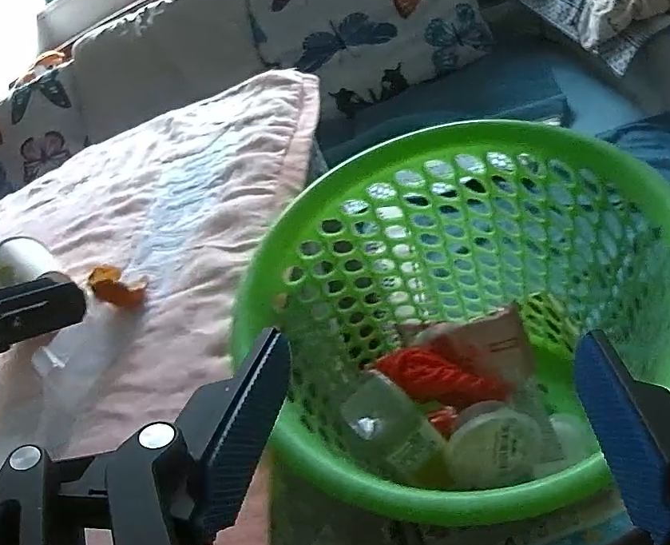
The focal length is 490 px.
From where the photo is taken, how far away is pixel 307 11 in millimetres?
1100

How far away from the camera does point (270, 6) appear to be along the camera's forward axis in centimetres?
111.1

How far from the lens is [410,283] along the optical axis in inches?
16.35

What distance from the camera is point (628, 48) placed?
676 millimetres

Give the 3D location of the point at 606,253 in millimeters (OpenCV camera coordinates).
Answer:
(189, -10, 309)

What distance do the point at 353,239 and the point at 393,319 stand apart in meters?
0.094

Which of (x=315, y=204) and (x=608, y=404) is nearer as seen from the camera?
(x=608, y=404)

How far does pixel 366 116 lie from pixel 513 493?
1.063 metres

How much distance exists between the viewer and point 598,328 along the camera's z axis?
35.5 cm

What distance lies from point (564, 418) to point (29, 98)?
5.131 feet

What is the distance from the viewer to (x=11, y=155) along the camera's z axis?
1295 millimetres

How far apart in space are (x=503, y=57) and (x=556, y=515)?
108.6 cm

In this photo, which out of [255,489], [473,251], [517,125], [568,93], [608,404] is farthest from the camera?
[568,93]

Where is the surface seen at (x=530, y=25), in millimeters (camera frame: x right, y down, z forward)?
(512, -666, 1132)

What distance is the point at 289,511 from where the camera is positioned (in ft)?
0.733

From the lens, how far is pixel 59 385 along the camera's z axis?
0.326 meters

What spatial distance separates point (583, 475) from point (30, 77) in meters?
1.927

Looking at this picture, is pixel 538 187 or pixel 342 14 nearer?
pixel 538 187

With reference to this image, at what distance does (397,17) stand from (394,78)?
156mm

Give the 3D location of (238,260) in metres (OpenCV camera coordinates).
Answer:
(-0.067, -0.007, 0.336)

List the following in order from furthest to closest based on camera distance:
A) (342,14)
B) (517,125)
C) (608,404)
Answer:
1. (342,14)
2. (517,125)
3. (608,404)

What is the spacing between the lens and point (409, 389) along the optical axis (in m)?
0.356
